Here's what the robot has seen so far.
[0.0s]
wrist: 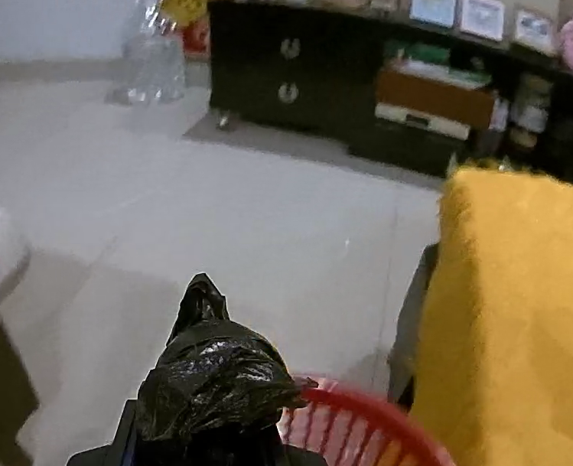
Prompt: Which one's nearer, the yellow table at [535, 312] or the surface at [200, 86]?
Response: yellow table at [535, 312]

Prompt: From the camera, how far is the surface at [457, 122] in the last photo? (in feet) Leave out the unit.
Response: 4.5

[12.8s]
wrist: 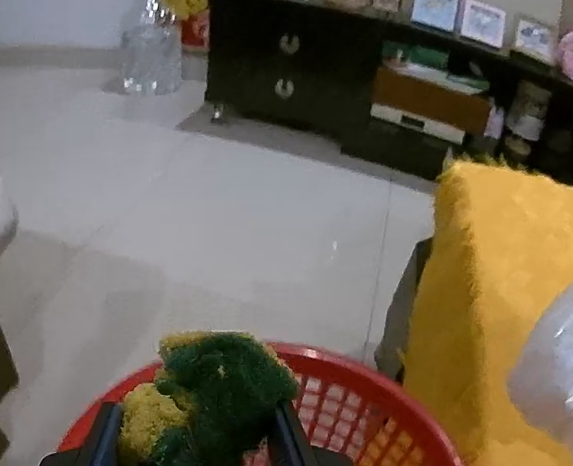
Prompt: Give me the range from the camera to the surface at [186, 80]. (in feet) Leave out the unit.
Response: 6.0

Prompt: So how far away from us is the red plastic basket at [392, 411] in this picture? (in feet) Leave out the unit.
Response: 0.8

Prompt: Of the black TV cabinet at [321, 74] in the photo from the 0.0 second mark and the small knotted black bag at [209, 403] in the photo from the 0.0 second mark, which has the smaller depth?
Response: small knotted black bag

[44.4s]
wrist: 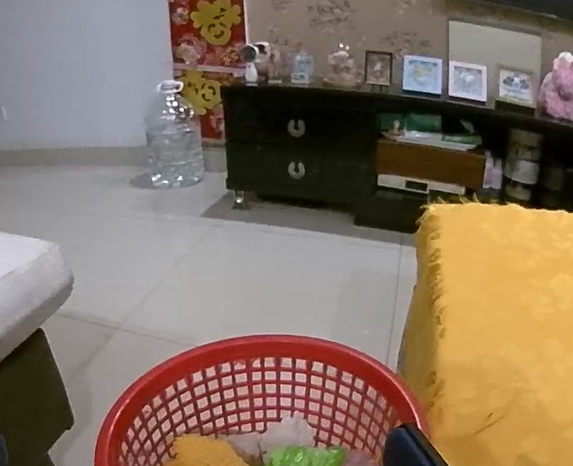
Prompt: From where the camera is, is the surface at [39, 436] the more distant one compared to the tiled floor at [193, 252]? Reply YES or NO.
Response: NO.

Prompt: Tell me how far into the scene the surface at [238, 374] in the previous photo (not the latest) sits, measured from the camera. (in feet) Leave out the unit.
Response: 0.4

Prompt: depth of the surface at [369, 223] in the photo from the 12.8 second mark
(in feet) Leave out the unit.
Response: 3.8

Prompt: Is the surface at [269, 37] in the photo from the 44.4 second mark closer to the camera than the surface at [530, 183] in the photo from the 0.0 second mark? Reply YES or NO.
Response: NO.

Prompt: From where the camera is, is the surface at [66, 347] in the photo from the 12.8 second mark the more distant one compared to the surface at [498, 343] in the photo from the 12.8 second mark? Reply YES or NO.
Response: YES.

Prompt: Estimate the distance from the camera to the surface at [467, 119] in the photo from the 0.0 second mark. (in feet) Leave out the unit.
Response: 4.4

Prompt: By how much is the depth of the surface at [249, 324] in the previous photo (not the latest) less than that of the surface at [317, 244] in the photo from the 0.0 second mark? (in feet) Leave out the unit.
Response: 0.8

